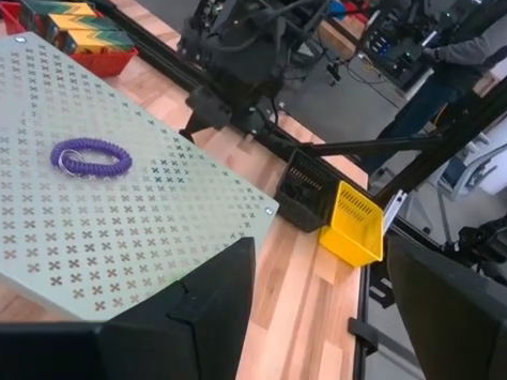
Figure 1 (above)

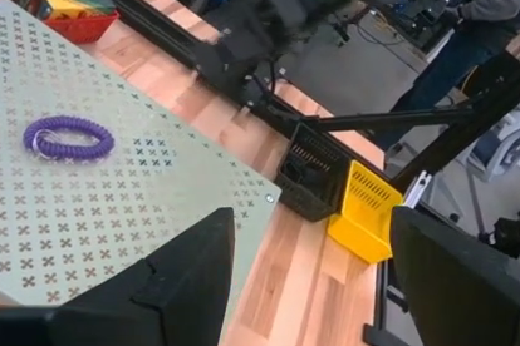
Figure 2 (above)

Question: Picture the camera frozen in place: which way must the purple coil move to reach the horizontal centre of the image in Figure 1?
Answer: right

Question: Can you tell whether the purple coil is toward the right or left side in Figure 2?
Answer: left

